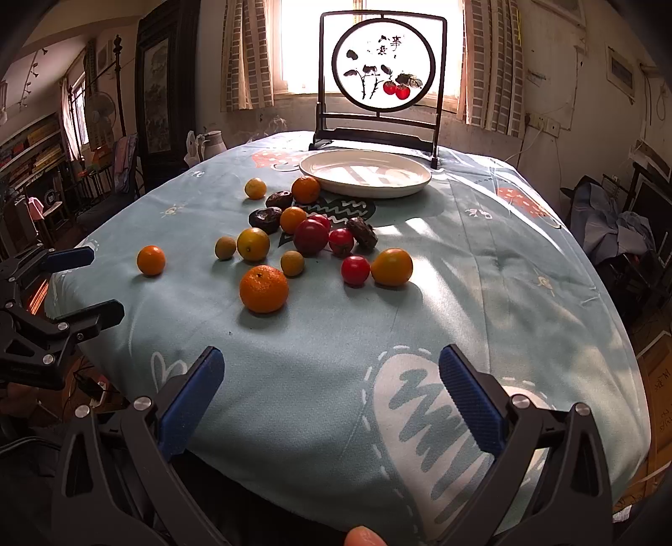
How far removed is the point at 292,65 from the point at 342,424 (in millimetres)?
1617

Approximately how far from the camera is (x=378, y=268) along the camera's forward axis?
0.25 m

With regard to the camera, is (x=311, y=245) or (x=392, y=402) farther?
(x=311, y=245)

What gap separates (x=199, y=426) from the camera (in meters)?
0.14

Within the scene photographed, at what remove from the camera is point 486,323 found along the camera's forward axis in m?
0.21

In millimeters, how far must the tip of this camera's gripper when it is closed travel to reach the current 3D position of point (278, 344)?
78

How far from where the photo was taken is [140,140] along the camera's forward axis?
140.6cm

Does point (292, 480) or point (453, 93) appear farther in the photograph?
point (453, 93)

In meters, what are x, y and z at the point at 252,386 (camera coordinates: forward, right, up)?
(0.159, -0.055, -0.077)

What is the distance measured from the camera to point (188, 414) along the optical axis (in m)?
0.07

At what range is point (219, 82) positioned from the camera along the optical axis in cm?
122.1

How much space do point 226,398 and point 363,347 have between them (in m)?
0.11

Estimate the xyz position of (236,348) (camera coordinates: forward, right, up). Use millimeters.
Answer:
(181, -73, -57)

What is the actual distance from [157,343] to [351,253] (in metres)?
0.23

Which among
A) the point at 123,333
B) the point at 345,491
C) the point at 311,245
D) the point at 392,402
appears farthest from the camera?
the point at 311,245

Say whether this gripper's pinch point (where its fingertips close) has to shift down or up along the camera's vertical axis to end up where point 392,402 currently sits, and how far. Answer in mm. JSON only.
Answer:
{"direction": "down", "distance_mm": 48}

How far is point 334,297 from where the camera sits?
24.5cm

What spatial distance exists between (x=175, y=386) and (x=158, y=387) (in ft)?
0.42

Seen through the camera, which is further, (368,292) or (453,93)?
(453,93)

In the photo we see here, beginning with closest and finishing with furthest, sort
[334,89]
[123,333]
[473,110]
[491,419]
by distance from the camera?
[491,419] → [123,333] → [473,110] → [334,89]

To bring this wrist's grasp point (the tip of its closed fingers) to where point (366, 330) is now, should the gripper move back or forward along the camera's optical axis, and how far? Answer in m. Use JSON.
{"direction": "forward", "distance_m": 0.079}

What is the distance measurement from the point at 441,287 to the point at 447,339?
68mm

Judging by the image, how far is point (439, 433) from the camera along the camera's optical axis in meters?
0.13

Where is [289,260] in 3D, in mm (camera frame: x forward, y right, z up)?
(262, -45, 14)

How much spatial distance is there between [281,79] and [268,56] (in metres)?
0.18

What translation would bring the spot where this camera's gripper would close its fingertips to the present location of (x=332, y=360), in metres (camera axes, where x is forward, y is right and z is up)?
(0.051, -0.002, -0.026)

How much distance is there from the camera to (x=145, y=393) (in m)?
0.15
